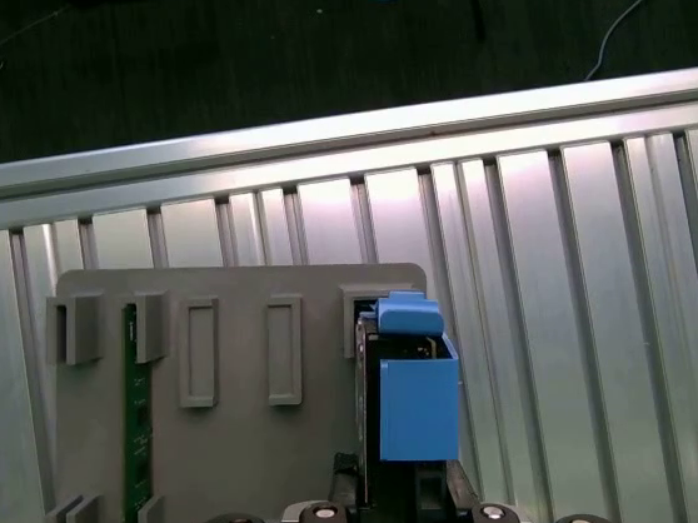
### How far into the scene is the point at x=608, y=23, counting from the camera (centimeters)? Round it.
Close to 115 centimeters.

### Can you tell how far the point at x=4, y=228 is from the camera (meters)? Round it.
Depth: 0.29 meters.

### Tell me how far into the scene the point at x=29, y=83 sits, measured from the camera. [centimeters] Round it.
The point at x=29, y=83 sits about 111 centimeters away.

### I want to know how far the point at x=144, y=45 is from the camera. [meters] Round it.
The depth is 1.11 meters.

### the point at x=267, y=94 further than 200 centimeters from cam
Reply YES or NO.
NO

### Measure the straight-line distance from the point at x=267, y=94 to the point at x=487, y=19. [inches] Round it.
~21 inches

